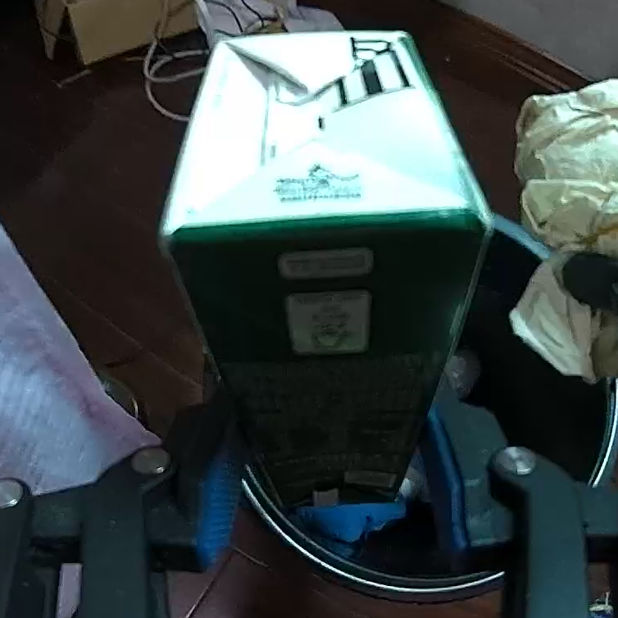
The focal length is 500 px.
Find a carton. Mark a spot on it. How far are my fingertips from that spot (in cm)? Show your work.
Where the fingertips would meet: pixel (331, 370), depth ≈ 13.1 cm
Carton: pixel (326, 206), depth ≈ 5.7 cm
Ahead = object depth - fingertip depth = 5.7 - 13.1 = -7.4 cm
Right of the fingertips ≈ 0.0 cm
Down from the fingertips ≈ -3.9 cm
Straight-line distance = √(ahead² + right² + down²) = √((-7.4)² + 0.0² + (-3.9)²) = 8.4 cm
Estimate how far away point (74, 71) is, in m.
0.685
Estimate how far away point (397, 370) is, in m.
0.078
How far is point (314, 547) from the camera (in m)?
0.202
